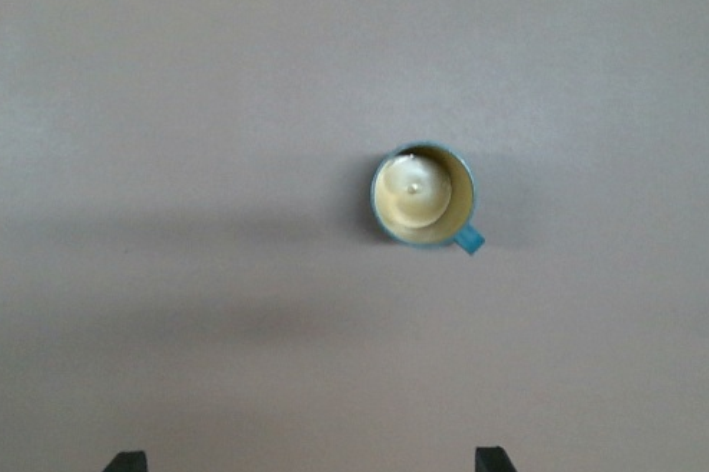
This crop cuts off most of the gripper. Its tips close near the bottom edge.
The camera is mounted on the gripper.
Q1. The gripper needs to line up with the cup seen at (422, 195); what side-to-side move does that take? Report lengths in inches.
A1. 3.2 to the right

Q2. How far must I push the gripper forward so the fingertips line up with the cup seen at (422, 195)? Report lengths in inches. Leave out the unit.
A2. 14.8

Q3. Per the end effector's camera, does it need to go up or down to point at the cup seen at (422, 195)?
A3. up

